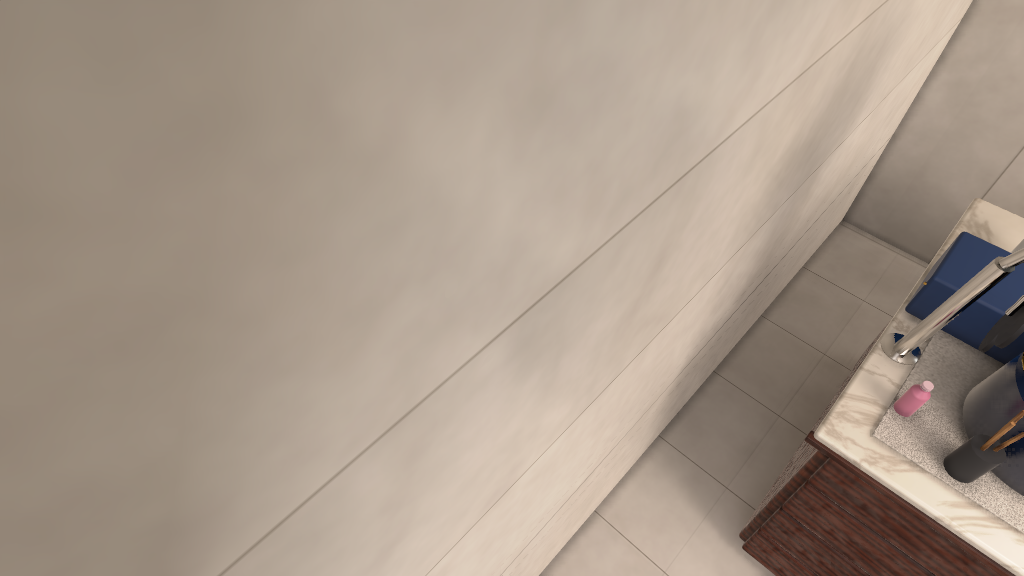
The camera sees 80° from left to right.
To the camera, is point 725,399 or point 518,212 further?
point 725,399

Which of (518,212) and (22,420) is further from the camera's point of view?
(518,212)

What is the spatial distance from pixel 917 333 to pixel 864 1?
2.883 ft

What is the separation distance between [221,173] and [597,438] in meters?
1.475

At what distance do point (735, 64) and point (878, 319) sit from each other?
2.664m

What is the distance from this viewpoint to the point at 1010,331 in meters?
1.354

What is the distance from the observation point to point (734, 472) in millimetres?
2557

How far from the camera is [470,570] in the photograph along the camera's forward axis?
143.8 cm

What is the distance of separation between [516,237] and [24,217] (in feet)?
1.548

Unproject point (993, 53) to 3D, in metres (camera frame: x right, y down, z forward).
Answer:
(2.038, -0.992, 2.565)

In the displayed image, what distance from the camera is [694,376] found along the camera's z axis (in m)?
2.488

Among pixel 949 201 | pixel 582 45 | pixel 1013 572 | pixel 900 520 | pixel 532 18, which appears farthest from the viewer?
pixel 949 201

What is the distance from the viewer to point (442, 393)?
788 mm

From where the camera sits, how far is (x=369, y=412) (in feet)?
2.212

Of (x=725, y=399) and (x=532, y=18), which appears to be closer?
(x=532, y=18)

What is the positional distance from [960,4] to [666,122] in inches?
89.14

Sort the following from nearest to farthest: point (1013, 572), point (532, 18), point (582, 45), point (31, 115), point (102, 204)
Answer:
1. point (31, 115)
2. point (102, 204)
3. point (532, 18)
4. point (582, 45)
5. point (1013, 572)

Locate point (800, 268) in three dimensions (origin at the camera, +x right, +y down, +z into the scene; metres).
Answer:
(1.554, -0.105, 3.264)

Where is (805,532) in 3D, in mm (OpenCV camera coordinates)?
(933, 777, 1927)

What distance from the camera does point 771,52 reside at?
1.012m

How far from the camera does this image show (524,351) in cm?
92.2

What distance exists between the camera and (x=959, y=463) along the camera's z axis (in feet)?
4.880

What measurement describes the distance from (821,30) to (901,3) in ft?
1.985
